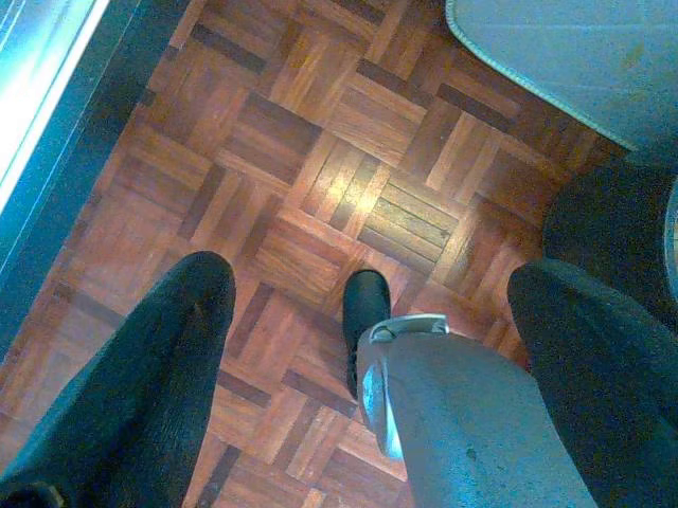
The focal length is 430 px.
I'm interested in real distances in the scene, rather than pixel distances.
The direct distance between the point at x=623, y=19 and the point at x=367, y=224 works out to 37.7 centimeters.
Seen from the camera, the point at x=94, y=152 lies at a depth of 59.9 centimeters.
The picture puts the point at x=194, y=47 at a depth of 63.0 centimeters.
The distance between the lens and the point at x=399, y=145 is 63.8 centimeters.
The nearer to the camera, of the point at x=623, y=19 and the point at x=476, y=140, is the point at x=623, y=19.
